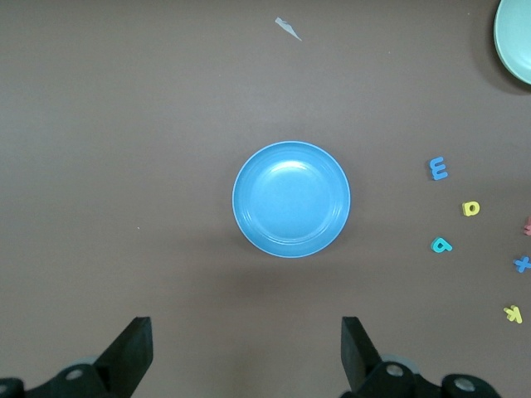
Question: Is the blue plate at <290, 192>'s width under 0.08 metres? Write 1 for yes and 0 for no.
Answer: 0

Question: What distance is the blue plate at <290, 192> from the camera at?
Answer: Roughly 55.8 centimetres from the viewpoint.

